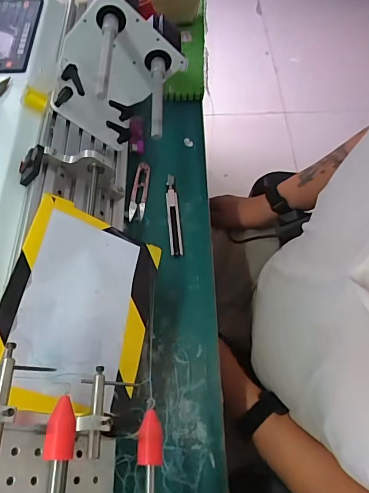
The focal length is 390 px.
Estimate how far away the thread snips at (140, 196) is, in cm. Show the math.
Edges: (142, 161), (132, 222)
Physical size parallel to the image plane ~ 9.0 cm
Size in pixels = sqrt((142 - 132)**2 + (222 - 161)**2) = 62 px
Depth = focal length * physical size / size in pixels = 390 * 9.0 / 62 = 56.6 cm
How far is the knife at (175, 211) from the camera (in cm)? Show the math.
Edges: (169, 175), (177, 257)
Physical size parallel to the image plane ~ 11.9 cm
Size in pixels = sqrt((177 - 169)**2 + (257 - 175)**2) = 82 px
Depth = focal length * physical size / size in pixels = 390 * 11.9 / 82 = 56.6 cm
